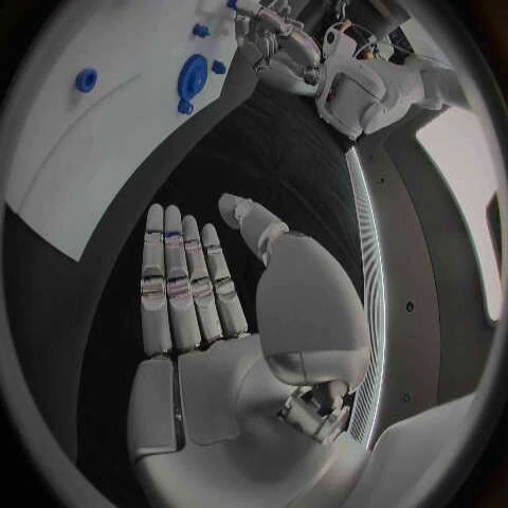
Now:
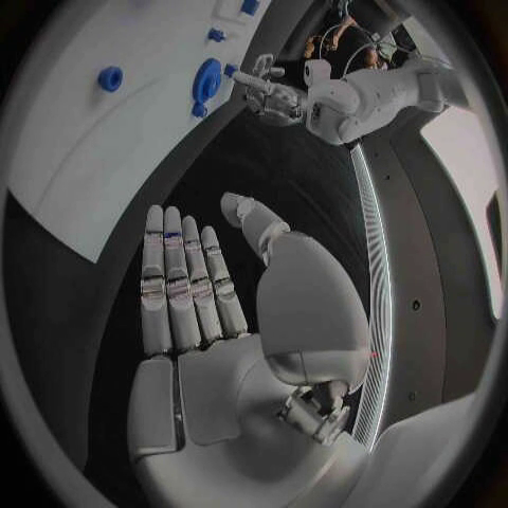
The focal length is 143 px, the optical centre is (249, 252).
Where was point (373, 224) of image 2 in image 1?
[366, 225]
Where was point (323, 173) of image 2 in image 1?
[317, 174]
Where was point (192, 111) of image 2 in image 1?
[177, 108]
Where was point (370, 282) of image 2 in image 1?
[364, 283]
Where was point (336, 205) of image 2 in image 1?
[329, 207]
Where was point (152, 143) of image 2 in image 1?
[134, 141]
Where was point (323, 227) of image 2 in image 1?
[316, 228]
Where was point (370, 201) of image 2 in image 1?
[364, 202]
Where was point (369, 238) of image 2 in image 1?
[363, 240]
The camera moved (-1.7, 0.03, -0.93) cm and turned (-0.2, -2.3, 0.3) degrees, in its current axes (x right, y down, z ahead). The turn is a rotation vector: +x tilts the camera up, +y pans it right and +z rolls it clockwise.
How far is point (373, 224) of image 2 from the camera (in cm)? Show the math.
Match in image 1: (366, 225)
Lens distortion: too large to triangulate
Estimated depth ≈ 170.3 cm
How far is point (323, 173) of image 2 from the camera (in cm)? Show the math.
Match in image 1: (317, 174)
Lens distortion: too large to triangulate
Estimated depth ≈ 138.5 cm
